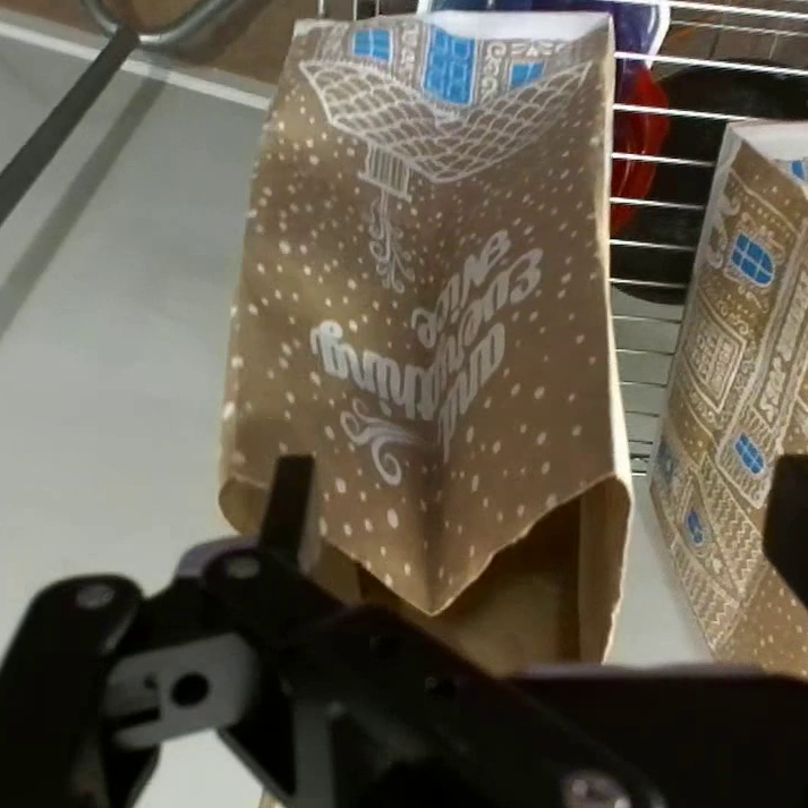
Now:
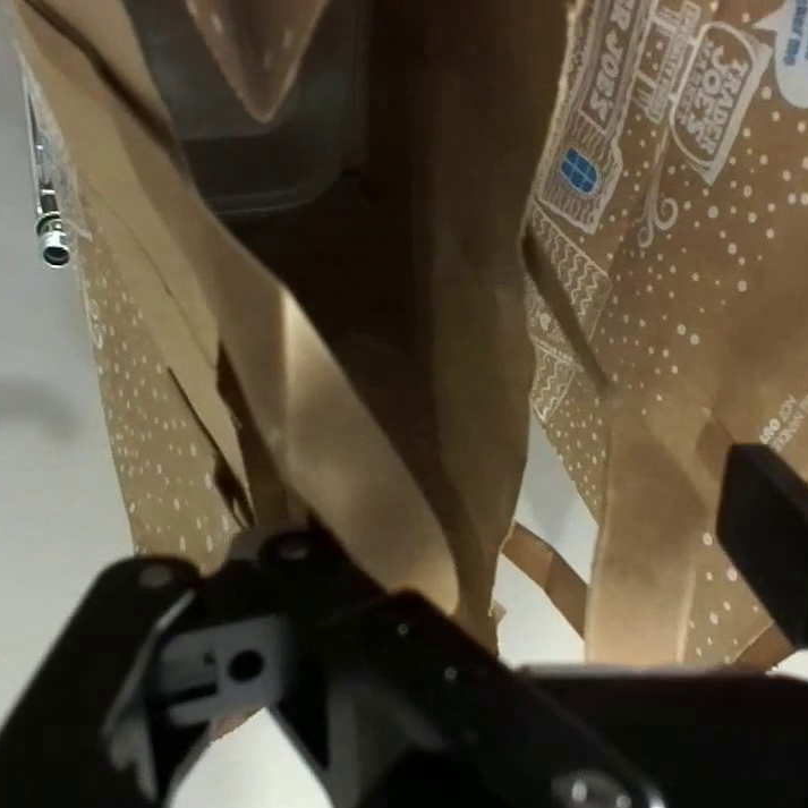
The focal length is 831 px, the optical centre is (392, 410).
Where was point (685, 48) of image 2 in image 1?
out of view
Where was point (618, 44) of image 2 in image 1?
[782, 369]
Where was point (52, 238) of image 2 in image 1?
hidden
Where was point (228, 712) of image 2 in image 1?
on the gripper
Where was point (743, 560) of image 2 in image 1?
on the gripper
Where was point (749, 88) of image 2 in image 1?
out of view
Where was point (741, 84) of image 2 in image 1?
out of view
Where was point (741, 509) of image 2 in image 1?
on the gripper
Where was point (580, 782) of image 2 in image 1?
on the gripper
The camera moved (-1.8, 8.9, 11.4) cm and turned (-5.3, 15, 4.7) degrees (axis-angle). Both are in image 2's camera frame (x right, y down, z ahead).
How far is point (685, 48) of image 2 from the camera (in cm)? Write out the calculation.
In image 1: out of view, so can't triangulate
Estimated depth ≈ 34.8 cm
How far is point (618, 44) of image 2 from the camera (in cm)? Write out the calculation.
In image 1: (782, 369)
Lens distortion: small
Corrected for the turn = (782, 369) rotated by (5.3, -15, -4.7) degrees = (536, 276)
Disparity in y = 276 − 44 = 232 px
Pixels from centre = 276 − 410 = -134 px
Depth = (focal length × move down − pixels from centre × move ahead) / disparity = (831 × 8.9 − (-134) × 11.4) / 232 = (7395.9 − (-1527.6)) / 232 = 8923.5 / 232 = 38.5 cm
